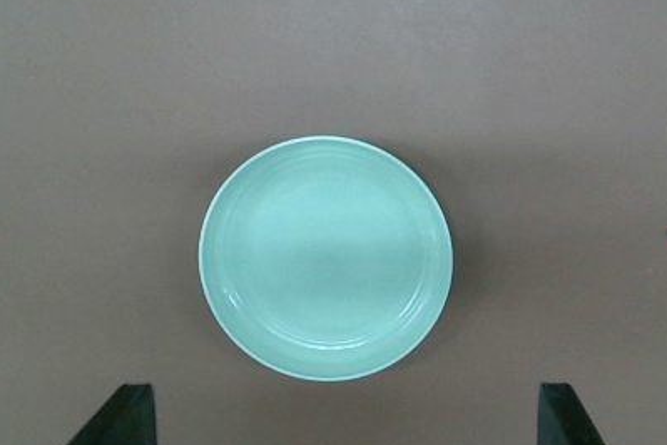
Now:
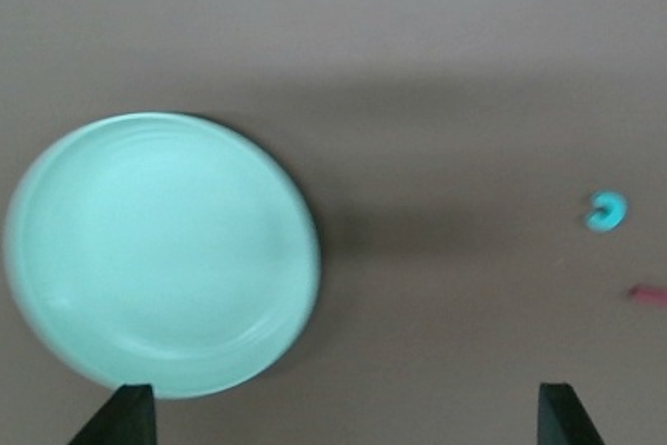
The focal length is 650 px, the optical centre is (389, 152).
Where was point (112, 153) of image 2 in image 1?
[286, 169]
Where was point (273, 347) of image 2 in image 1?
[411, 338]
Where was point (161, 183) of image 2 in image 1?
[323, 196]
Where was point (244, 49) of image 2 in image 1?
[398, 87]
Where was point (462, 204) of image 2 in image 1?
[570, 219]
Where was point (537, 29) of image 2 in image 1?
[636, 75]
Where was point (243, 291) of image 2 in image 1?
[385, 290]
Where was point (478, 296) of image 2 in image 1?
[582, 299]
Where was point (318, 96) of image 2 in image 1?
[456, 126]
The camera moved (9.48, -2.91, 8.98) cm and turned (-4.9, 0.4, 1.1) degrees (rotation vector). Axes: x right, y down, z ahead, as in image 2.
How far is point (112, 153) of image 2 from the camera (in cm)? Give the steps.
In image 1: (286, 169)
Lens distortion: small
Corrected for the turn = (286, 169) rotated by (4.9, -0.4, -1.1) degrees = (281, 115)
Shift in x = 281 - 112 = 169 px
Pixels from centre = 281 - 389 = -108 px
Depth = (focal length * move right - pixels from centre * move ahead) / shift = (650 * 9.48 - (-108) * 8.98) / 169 = (6162 - (-969.84)) / 169 = 7131.84 / 169 = 42.2 cm
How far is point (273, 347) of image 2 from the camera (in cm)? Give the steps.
In image 1: (411, 338)
Lens distortion: small
Corrected for the turn = (411, 338) rotated by (4.9, -0.4, -1.1) degrees = (409, 279)
Shift in x = 409 - 273 = 136 px
Pixels from centre = 409 - 389 = 20 px
Depth = (focal length * move right - pixels from centre * move ahead) / shift = (650 * 9.48 - 20 * 8.98) / 136 = (6162 - 179.6) / 136 = 5982.4 / 136 = 44.0 cm
